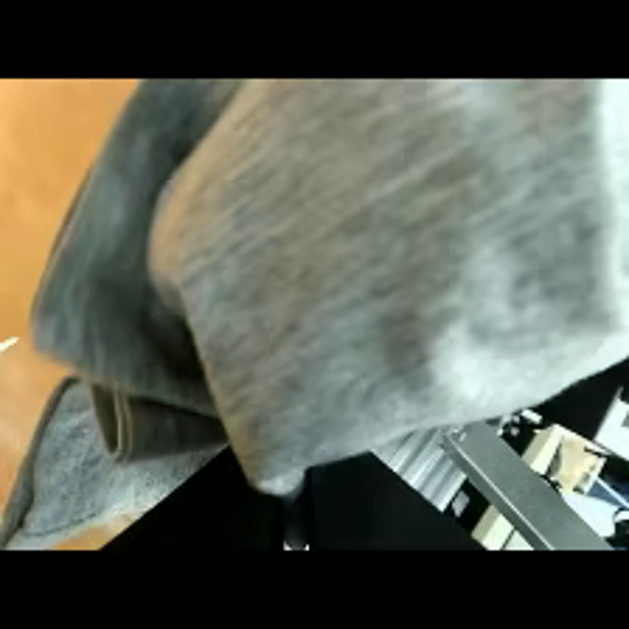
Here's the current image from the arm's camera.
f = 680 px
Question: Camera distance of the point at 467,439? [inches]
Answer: The point at 467,439 sits about 17.2 inches away.

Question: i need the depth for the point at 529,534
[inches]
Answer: The point at 529,534 sits about 15.5 inches away.

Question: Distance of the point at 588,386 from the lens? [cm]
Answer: 53.3 centimeters.

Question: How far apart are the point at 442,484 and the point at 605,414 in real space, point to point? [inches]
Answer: Approximately 5.6 inches.

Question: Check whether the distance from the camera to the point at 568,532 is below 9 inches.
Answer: No

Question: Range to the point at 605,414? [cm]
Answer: 53.7 centimeters.

